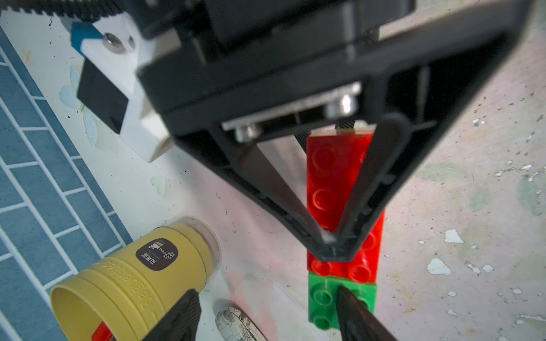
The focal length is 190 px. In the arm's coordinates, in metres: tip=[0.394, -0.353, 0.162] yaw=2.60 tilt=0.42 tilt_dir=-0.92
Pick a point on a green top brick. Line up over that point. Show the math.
Green top brick: pixel (323, 297)
Going straight down, the gripper lands at: (315, 187)
Offset right in the picture ≈ 0.027 m
Offset up in the picture ≈ -0.006 m
Picture right, in the arm's axes = (cos(yaw), sin(yaw)) = (cos(2.60), sin(2.60)) = (-0.857, 0.516)
Picture up, in the arm's axes = (-sin(yaw), cos(yaw)) = (-0.516, -0.857)
Move = offset right · picture right + offset up · picture up = 0.027 · (-0.857, 0.516) + (-0.006) · (-0.516, -0.857) = (-0.020, 0.019) m
Goal = tip + move = (0.394, -0.353) + (-0.020, 0.019) = (0.374, -0.334) m
Distance to move = √((-0.020)² + 0.019²) = 0.028 m
Lined up before the move (within 0.02 m)? 0.028 ≥ 0.02, so no
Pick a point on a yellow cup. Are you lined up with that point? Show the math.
Yellow cup: pixel (133, 280)
Going straight down, the gripper lands at: (315, 187)
Offset right in the picture ≈ -0.145 m
Offset up in the picture ≈ -0.060 m
Picture right, in the arm's axes = (cos(yaw), sin(yaw)) = (cos(2.60), sin(2.60)) = (-0.857, 0.516)
Picture up, in the arm's axes = (-sin(yaw), cos(yaw)) = (-0.516, -0.857)
Move = offset right · picture right + offset up · picture up = -0.145 · (-0.857, 0.516) + (-0.060) · (-0.516, -0.857) = (0.155, -0.023) m
Goal = tip + move = (0.394, -0.353) + (0.155, -0.023) = (0.549, -0.376) m
Distance to move = √(0.155² + (-0.023)²) = 0.157 m
Lined up (within 0.02 m)? 0.157 ≥ 0.02, so no
